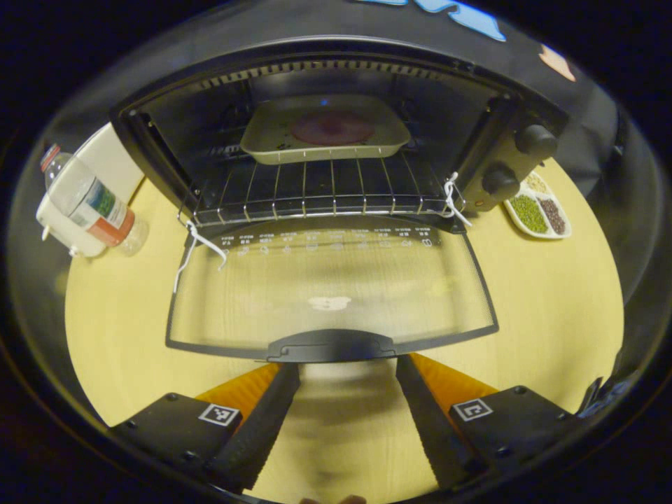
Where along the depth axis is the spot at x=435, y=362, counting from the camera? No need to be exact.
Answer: ~0.12 m
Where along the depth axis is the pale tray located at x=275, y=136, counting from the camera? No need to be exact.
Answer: ~0.20 m
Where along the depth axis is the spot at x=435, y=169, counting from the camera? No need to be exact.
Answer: ~0.18 m
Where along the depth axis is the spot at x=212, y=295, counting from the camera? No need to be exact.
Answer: ~0.18 m
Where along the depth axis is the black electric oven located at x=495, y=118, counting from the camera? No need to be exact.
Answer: ~0.10 m
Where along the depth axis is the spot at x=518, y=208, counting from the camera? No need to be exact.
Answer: ~0.22 m
